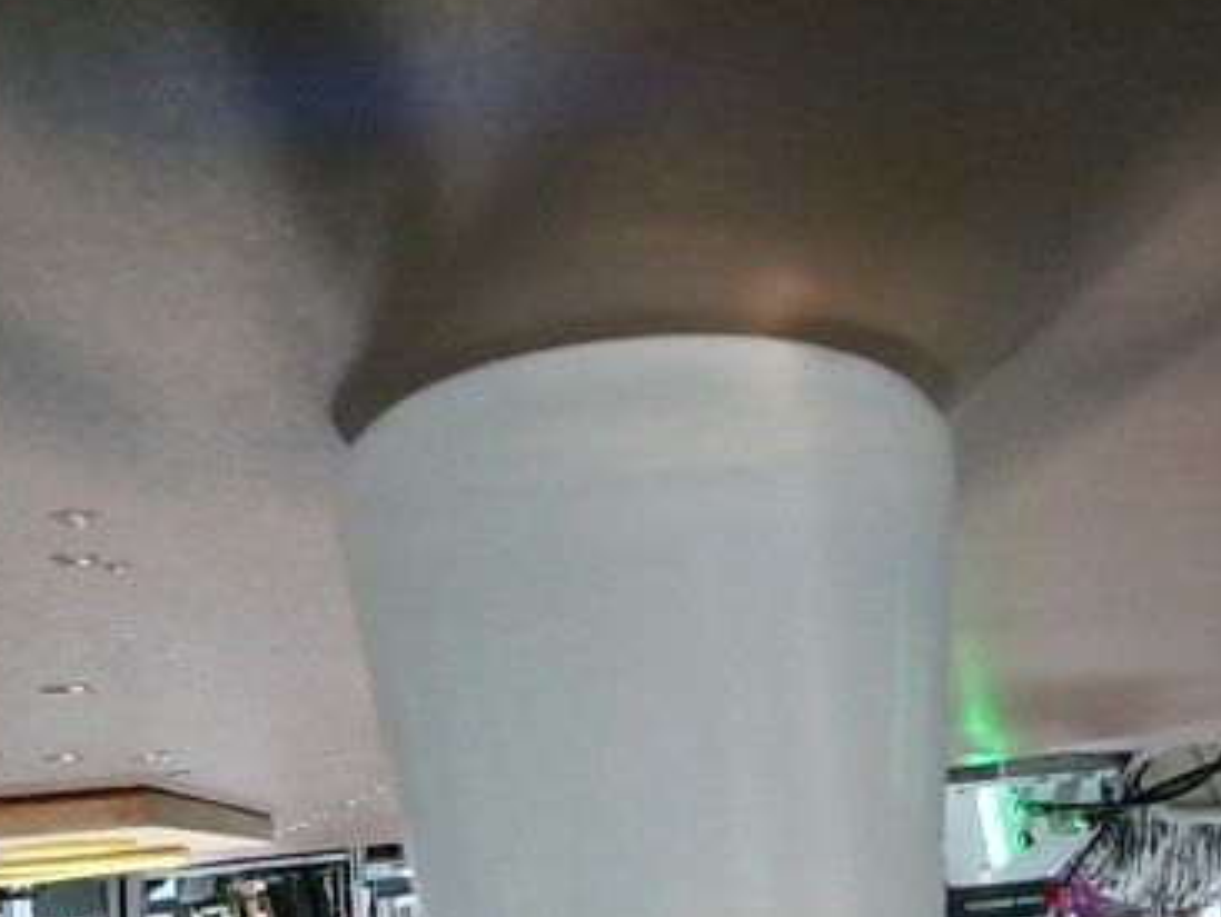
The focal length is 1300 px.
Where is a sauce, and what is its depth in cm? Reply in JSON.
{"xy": [672, 888], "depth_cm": 11.7}
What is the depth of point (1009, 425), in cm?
16.0
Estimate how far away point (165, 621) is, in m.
0.226
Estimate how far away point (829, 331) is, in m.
0.122
